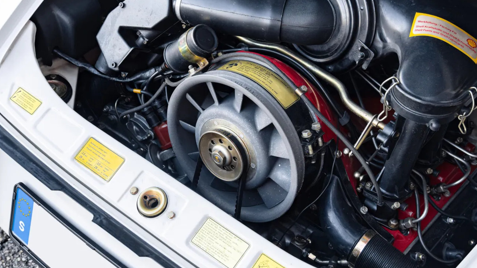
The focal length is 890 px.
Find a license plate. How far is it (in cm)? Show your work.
Pixel: (21, 215)
Edges: (20, 185), (23, 243)
Size in pixels = √((23 − 20)² + (243 − 185)²) = 58 px
True size ≈ 9.4 cm
Distance from the camera = focal length × true size / size in pixels = 890 × 9.4 / 58 = 144.2 cm
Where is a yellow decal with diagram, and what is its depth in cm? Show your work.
Pixel: (263, 80)
Edges: (231, 61), (298, 99)
Size in pixels = √((298 − 231)² + (99 − 61)²) = 77 px
True size ≈ 11.7 cm
Distance from the camera = focal length × true size / size in pixels = 890 × 11.7 / 77 = 135.2 cm
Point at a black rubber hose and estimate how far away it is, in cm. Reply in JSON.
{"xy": [257, 12], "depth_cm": 136.7}
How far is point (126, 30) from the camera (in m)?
1.544
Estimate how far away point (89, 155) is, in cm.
137.9
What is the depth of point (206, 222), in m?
1.305
